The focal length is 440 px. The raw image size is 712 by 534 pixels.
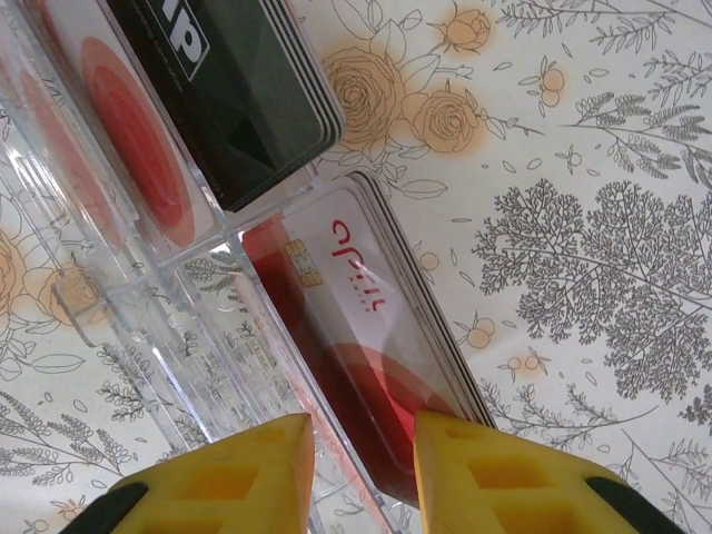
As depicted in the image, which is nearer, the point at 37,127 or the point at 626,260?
the point at 37,127

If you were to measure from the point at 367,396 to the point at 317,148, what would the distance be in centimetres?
5.9

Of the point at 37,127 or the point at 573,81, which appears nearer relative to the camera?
the point at 37,127

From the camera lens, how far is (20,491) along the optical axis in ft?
0.613

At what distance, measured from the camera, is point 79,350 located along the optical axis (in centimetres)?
18.3

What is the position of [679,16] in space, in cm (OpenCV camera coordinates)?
(14.5, -11.4, 19.5)

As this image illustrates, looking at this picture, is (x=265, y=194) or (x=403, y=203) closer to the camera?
(x=265, y=194)

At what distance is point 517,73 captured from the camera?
0.190 m

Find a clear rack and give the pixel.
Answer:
(157, 313)

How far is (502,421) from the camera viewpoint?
0.690 feet

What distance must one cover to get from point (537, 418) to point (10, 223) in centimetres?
25.0

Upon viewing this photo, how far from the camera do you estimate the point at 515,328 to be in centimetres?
20.5

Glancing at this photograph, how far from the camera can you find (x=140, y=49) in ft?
0.314

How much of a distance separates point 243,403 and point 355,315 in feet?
0.406

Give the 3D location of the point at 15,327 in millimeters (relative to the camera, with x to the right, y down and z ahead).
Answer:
(-143, 25, 178)

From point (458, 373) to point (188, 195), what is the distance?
0.070m

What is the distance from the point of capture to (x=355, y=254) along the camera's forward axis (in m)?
0.085

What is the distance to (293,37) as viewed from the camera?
70mm
